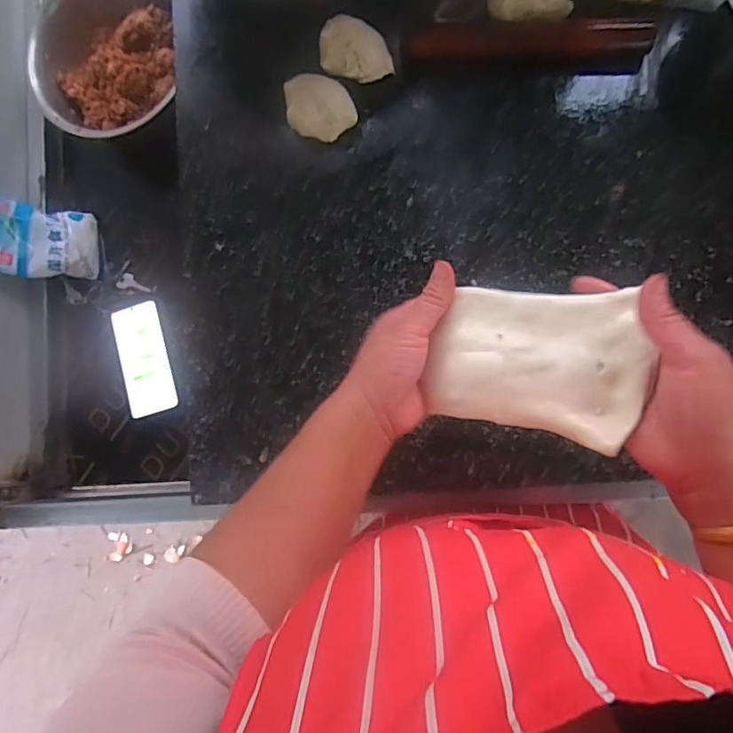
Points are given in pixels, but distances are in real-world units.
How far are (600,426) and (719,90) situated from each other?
36.4 centimetres

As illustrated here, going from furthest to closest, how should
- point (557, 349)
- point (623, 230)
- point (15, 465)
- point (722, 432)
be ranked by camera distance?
point (15, 465) > point (623, 230) > point (557, 349) > point (722, 432)

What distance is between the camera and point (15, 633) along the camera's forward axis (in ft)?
4.78

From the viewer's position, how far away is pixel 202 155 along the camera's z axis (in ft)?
1.81

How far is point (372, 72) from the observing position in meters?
0.52

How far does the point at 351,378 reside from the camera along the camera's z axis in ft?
1.24

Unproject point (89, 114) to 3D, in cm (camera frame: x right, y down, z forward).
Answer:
(-38.9, -35.3, 74.5)

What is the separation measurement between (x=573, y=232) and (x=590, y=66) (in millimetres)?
159

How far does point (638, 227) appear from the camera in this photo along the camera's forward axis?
1.603 ft

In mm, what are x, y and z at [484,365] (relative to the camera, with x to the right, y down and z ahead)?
(83, -1, 372)

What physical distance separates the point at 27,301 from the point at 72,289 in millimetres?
66

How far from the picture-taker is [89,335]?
766 millimetres

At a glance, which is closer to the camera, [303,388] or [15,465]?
[303,388]

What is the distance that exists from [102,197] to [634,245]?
28.19 inches

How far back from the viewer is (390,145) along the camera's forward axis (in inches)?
20.72

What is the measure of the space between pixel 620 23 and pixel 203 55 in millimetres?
408

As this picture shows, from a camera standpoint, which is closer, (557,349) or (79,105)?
(557,349)

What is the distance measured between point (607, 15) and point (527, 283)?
261 millimetres

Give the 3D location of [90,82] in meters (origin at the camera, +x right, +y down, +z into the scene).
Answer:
(-0.392, -0.404, 0.754)

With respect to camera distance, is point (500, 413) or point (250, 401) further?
point (250, 401)

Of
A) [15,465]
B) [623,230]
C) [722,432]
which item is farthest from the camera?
[15,465]

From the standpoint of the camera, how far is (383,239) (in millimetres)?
520

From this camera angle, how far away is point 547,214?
49.9 cm
